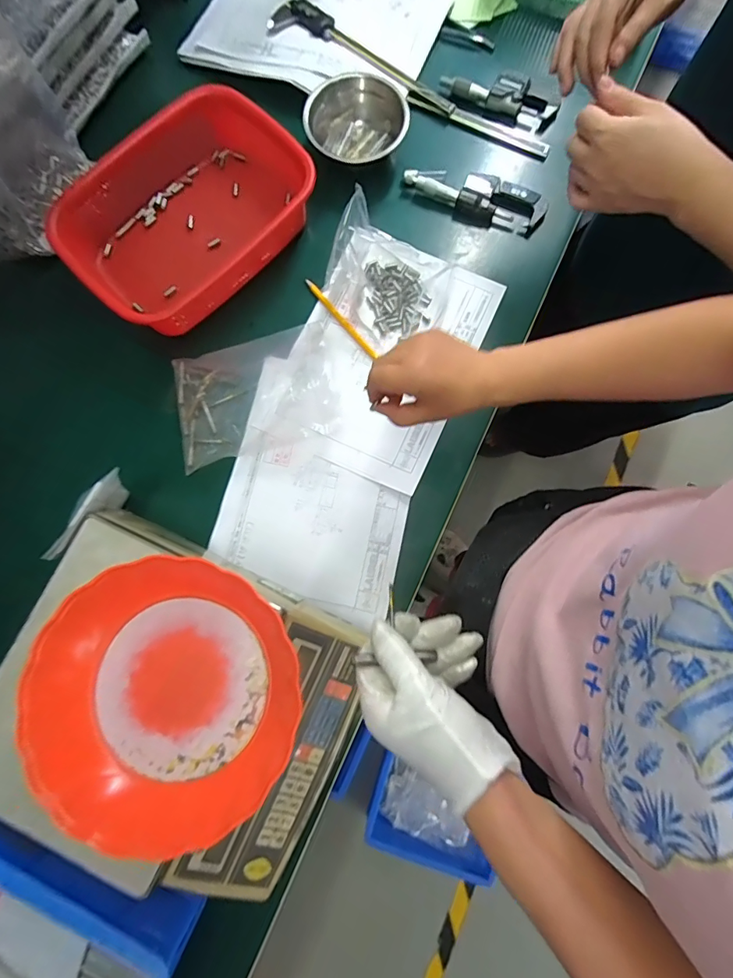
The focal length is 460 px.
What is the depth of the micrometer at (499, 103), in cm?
59.6
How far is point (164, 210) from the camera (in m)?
0.529
